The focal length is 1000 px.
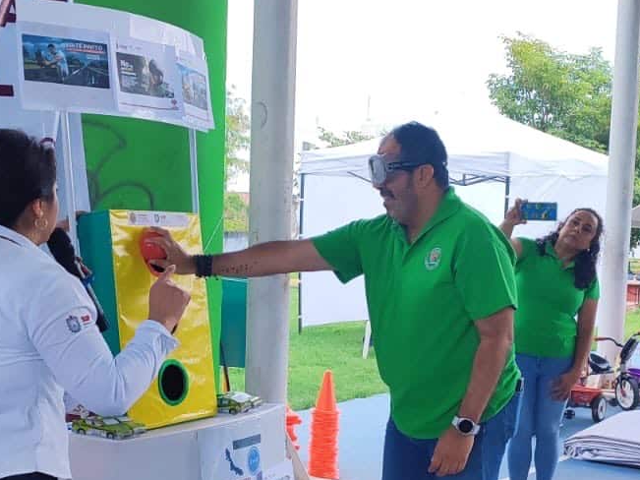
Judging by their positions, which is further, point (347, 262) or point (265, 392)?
point (265, 392)

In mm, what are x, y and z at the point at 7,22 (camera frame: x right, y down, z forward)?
(-1433, -986, 4744)

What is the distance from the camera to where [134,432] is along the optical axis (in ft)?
9.79

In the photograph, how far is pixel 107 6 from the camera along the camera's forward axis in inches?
207

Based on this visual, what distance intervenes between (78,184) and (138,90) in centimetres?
132

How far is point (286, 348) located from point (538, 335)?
1319 millimetres

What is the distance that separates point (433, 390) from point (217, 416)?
72 cm

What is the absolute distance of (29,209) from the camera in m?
2.23

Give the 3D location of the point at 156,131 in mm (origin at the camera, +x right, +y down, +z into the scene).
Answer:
(-844, -551, 5284)

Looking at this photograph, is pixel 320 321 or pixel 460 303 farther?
pixel 320 321

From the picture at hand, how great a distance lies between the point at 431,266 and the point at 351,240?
39cm

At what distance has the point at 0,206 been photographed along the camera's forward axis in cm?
219

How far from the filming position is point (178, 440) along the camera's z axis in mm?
3037

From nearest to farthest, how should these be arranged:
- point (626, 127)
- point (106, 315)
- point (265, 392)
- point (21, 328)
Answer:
point (21, 328) → point (106, 315) → point (265, 392) → point (626, 127)

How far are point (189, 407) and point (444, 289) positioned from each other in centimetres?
90

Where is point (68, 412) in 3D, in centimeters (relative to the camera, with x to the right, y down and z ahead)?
(-80, 55, 315)

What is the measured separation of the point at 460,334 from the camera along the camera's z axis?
3087 mm

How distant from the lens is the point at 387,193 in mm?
3191

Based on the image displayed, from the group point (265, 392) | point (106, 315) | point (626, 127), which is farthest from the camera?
point (626, 127)

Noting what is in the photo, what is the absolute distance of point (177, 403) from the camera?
3.15m

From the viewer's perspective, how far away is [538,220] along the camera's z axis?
430 inches

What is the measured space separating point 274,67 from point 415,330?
2.53 meters
